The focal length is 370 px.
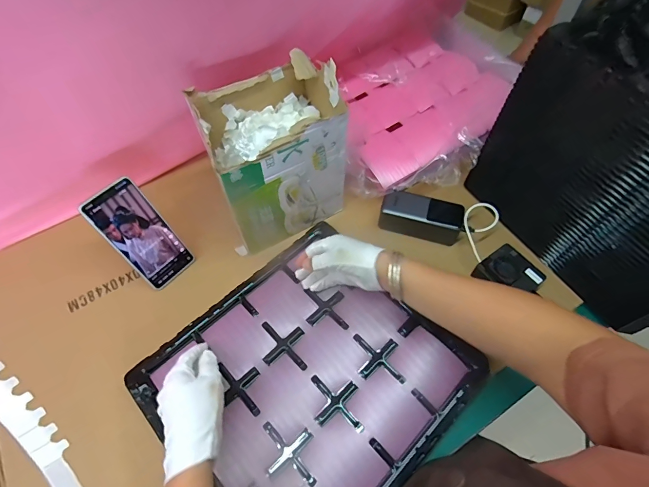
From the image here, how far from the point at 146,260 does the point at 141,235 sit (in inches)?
1.55

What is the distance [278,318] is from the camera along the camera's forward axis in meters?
0.548

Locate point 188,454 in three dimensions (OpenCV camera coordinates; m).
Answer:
(-0.136, 0.211, 0.370)

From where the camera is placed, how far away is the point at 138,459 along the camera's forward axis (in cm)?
46.8

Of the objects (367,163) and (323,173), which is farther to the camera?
(367,163)

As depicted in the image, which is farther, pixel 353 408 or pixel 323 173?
pixel 323 173

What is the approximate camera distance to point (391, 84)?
0.732m

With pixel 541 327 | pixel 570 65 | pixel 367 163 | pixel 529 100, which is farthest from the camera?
pixel 367 163

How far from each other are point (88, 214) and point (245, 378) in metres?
0.307

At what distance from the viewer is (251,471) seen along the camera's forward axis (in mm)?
444

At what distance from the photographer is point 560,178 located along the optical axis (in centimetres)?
53.5

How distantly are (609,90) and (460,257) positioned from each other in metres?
0.300

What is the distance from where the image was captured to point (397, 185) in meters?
0.641

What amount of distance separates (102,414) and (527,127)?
2.302ft

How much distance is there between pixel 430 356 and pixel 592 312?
0.923ft

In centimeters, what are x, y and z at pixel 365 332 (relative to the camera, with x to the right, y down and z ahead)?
(5.9, 12.8, 53.3)

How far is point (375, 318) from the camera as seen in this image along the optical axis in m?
0.542

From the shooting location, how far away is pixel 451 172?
610 mm

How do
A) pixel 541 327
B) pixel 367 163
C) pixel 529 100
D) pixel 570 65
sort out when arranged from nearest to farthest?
pixel 541 327 < pixel 570 65 < pixel 529 100 < pixel 367 163

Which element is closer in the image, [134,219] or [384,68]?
[134,219]

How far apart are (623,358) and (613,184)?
0.256 m

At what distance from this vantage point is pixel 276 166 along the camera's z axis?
0.482 metres

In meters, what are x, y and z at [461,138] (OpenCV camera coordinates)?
(0.233, -0.179, 0.632)
